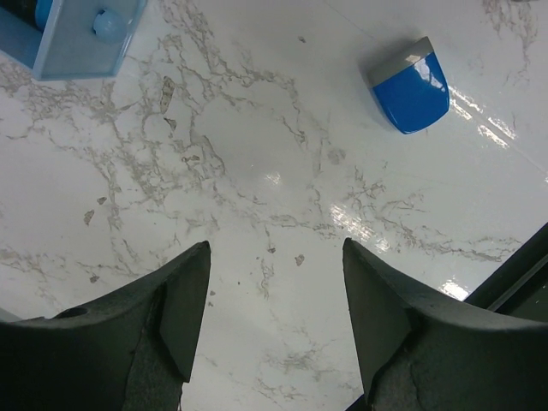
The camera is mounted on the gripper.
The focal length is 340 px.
**Question:** How far off are the gripper fingertips from the blue cap at <408, 83>?
A) 9.3 cm
B) 14.5 cm
**Answer:** B

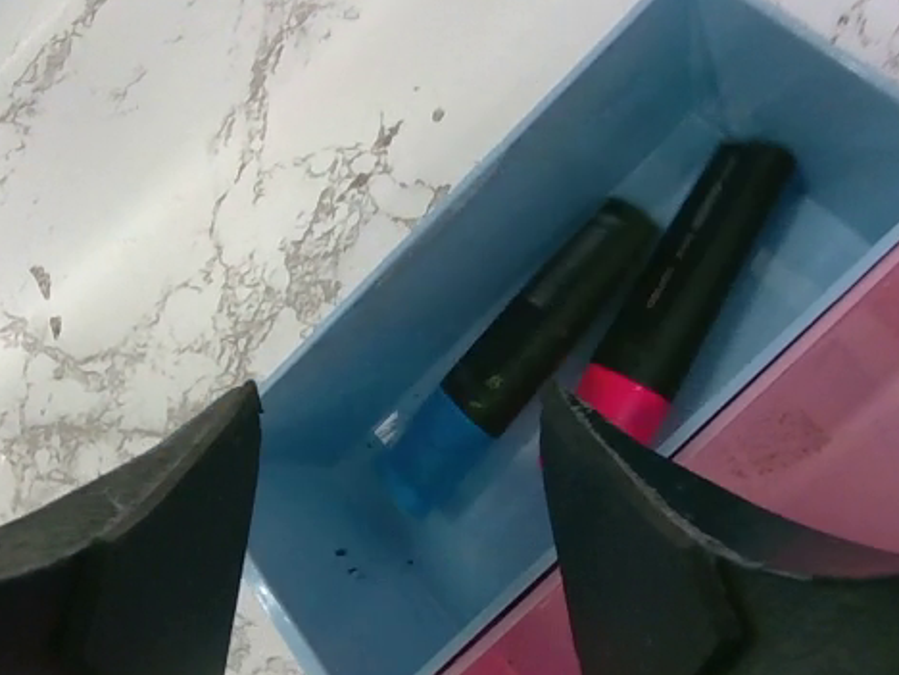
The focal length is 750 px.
**Question:** How far off are the gripper fingertips from the pink bin at <880, 435>?
A) 38.8 cm
B) 22.8 cm
C) 7.8 cm
D) 13.4 cm
**Answer:** D

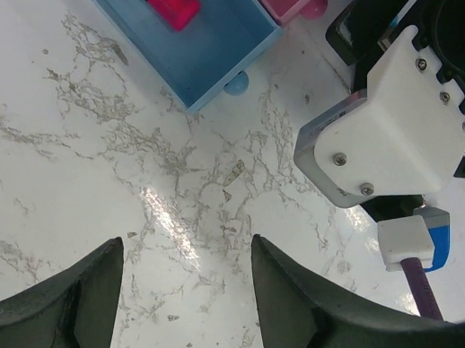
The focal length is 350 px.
**Question:** How far off are the gripper fingertips from the light blue bin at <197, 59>?
A) 9.4 cm
B) 18.7 cm
**Answer:** B

